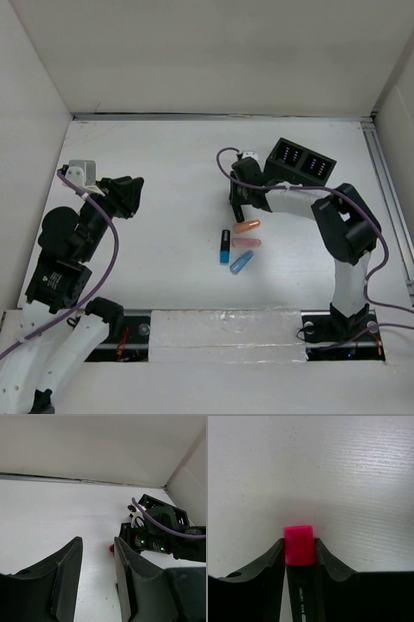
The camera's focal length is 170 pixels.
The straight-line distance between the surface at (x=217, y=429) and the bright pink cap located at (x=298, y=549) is 13 centimeters.
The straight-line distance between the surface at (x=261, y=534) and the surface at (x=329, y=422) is 11 centimeters.
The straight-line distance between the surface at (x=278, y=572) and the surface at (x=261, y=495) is 8 centimeters.
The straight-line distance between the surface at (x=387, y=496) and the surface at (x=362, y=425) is 6 centimeters.
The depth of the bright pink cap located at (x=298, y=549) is 13 centimeters.
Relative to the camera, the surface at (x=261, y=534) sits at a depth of 16 centimeters.
